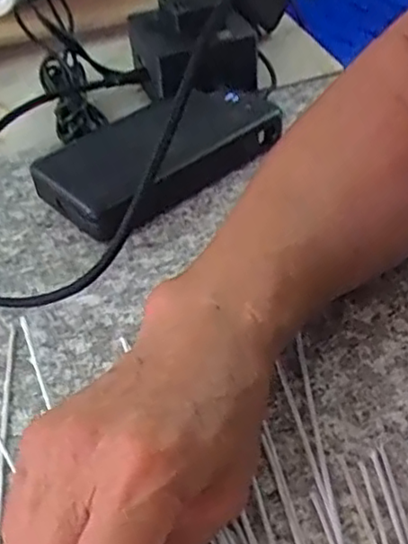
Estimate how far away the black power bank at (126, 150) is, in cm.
42.4
